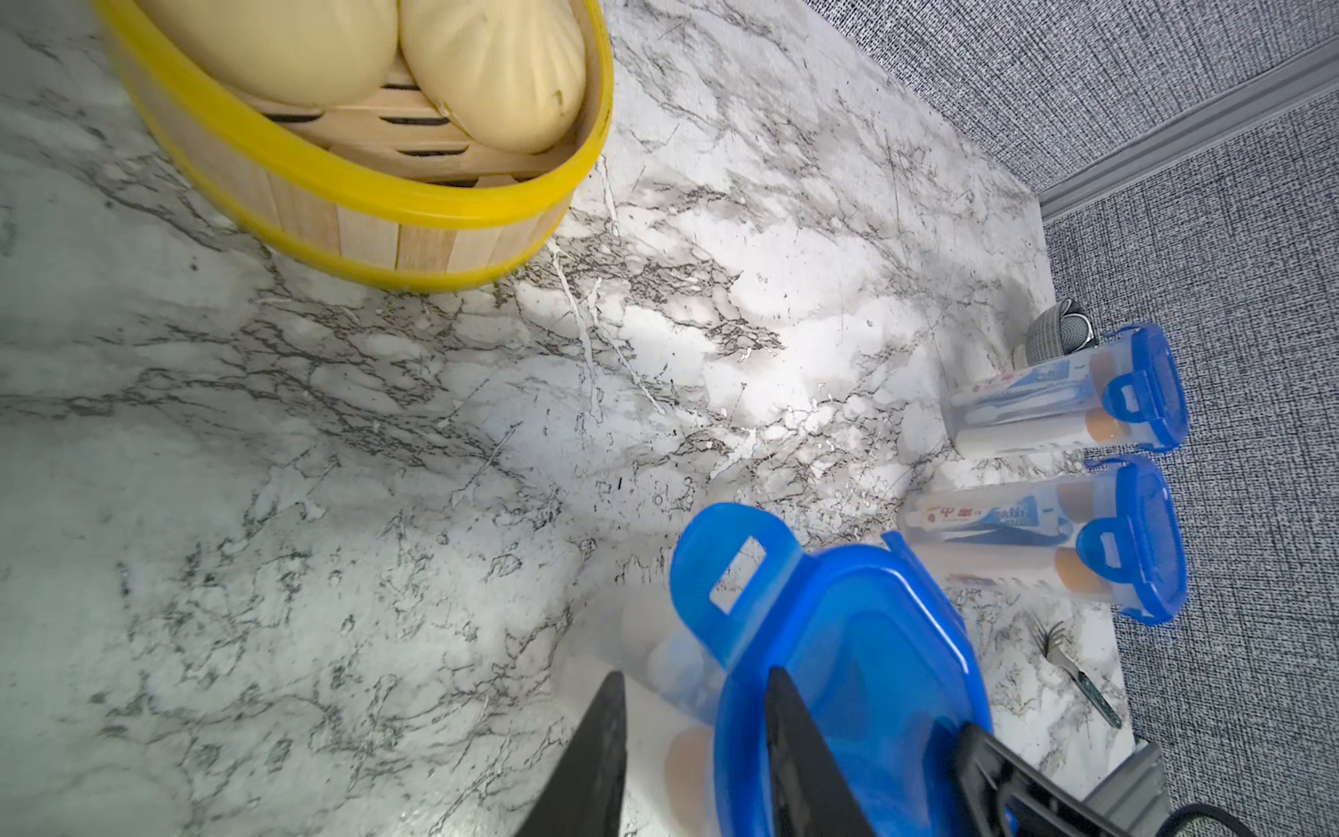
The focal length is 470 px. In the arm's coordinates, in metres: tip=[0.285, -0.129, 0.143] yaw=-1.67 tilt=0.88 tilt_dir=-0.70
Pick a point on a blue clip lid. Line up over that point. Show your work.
Blue clip lid: pixel (848, 617)
Spot straight below the gripper: (685, 690)
Gap right in the image ≈ 0.040 m
Gap up in the image ≈ 0.011 m
Image right, in the arm's axes = (cos(yaw), sin(yaw)) = (cos(-1.67), sin(-1.67)) = (-0.099, -0.995)
Image up, in the arm's axes = (-sin(yaw), cos(yaw)) = (0.995, -0.099)
Move = gap right × image right + gap up × image up = 0.040 × (-0.099, -0.995) + 0.011 × (0.995, -0.099) = (0.007, -0.041) m
New position = tip + move = (0.285, -0.129) + (0.007, -0.041) = (0.292, -0.170) m
Distance to move = √(0.007² + (-0.041)²) = 0.042 m
Already lined up (within 0.02 m)? 0.042 ≥ 0.02, so no
